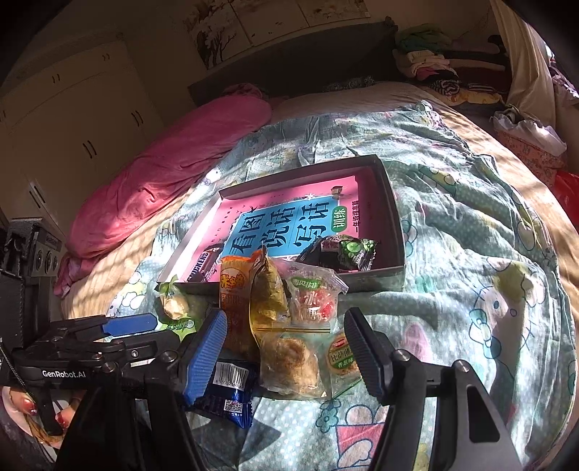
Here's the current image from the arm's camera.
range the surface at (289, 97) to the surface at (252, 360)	2155 mm
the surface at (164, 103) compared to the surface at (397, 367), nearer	The surface at (397, 367)
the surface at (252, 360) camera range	183 mm
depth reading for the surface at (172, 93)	1938 mm
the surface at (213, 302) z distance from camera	249 mm
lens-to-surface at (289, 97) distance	1692 mm
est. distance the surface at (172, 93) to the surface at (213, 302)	2956 mm
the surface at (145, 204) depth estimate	607 mm
